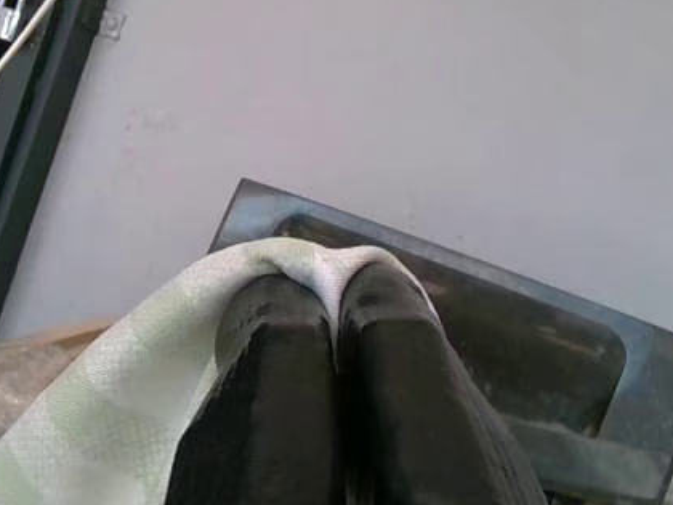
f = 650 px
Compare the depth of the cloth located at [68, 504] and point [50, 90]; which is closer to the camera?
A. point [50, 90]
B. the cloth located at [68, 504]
B.

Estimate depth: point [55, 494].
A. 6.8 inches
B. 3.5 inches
B.

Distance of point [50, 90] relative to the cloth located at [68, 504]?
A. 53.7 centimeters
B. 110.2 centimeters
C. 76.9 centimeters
C.

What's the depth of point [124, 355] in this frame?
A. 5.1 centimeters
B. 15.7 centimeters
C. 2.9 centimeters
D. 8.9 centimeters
D.

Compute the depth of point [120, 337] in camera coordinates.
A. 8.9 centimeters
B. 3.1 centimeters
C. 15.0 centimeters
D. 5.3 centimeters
A.

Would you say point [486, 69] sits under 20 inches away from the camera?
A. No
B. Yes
A.

